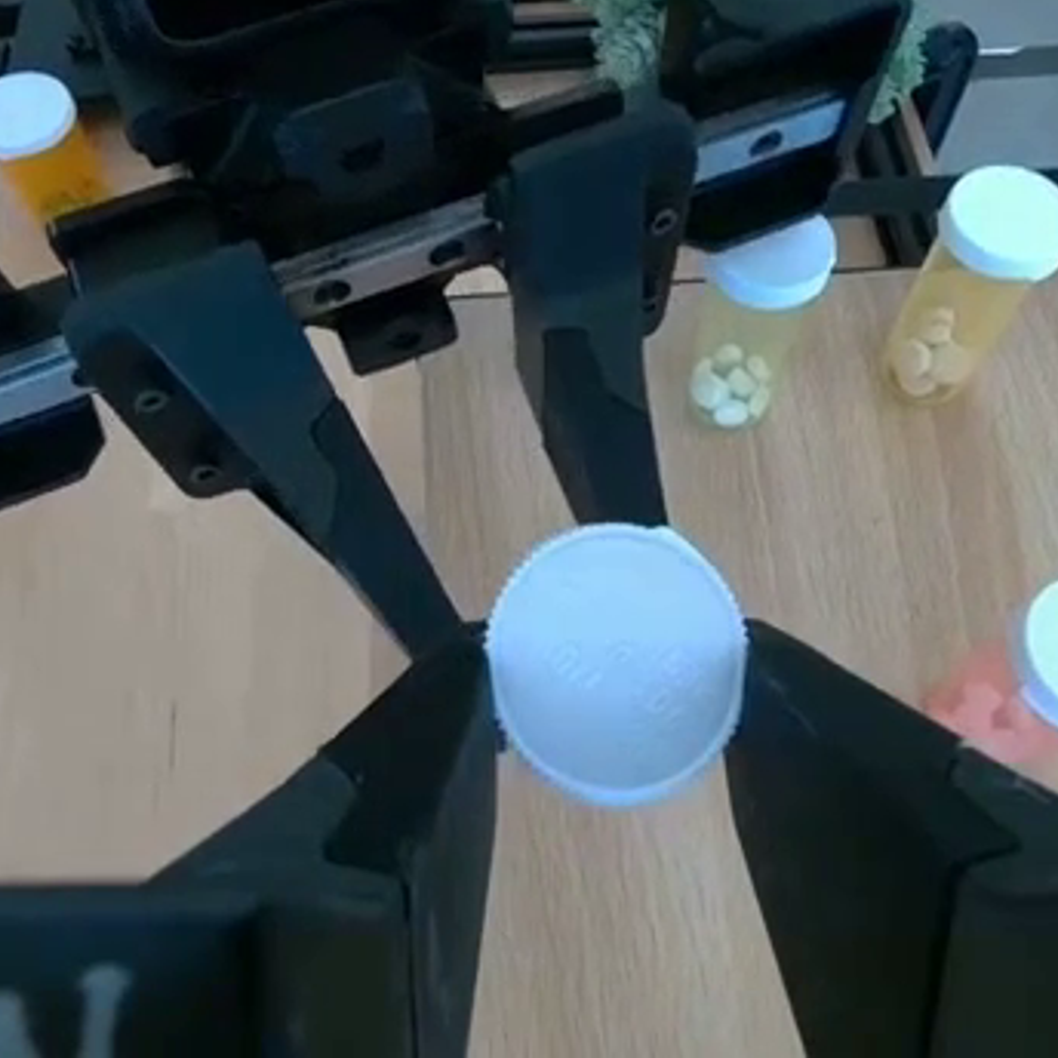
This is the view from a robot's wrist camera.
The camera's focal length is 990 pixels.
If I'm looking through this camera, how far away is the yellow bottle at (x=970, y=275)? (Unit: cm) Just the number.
22.0
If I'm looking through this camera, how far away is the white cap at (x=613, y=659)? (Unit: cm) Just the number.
8.8
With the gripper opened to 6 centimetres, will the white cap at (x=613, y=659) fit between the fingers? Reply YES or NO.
YES
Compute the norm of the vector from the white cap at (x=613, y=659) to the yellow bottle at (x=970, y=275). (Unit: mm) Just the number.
173
